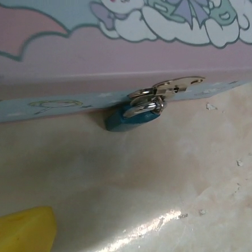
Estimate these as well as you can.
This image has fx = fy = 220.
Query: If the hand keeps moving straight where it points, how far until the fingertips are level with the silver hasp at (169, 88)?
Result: 2.0 cm
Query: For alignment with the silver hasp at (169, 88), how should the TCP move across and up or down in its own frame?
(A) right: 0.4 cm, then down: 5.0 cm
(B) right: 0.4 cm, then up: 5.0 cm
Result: B
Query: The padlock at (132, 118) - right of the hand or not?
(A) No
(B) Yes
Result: A
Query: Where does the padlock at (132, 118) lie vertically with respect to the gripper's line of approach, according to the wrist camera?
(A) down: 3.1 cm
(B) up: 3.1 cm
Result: B
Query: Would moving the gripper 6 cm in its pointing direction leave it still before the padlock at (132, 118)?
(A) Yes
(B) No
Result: B
